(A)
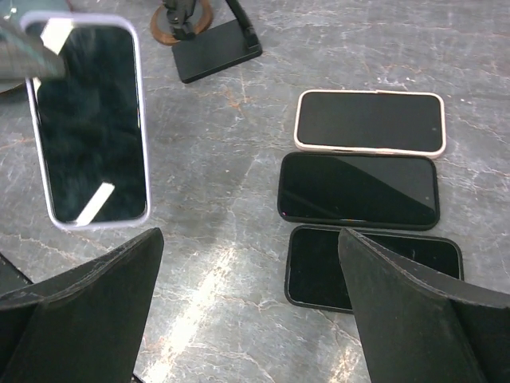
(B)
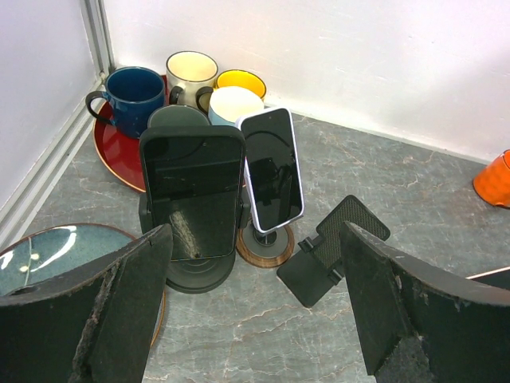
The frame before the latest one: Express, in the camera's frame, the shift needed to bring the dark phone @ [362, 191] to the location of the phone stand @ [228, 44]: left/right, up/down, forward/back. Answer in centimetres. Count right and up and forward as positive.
-13.9, 19.4, 10.4

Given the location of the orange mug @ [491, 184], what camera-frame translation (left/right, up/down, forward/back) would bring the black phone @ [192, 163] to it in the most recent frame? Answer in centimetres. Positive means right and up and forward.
51.2, -0.3, 38.9

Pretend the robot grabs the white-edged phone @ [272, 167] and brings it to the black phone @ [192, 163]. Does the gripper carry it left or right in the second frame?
left

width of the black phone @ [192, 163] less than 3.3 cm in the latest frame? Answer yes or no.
No

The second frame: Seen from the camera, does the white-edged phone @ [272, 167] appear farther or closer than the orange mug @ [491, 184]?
closer

